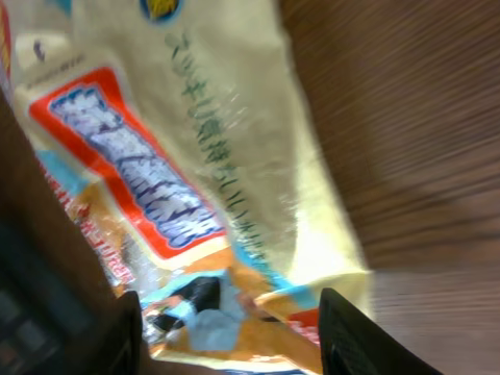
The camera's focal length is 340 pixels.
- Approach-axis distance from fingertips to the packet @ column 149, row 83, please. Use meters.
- About 0.055 meters
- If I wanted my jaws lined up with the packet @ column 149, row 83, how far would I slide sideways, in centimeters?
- 2.9 centimeters to the left
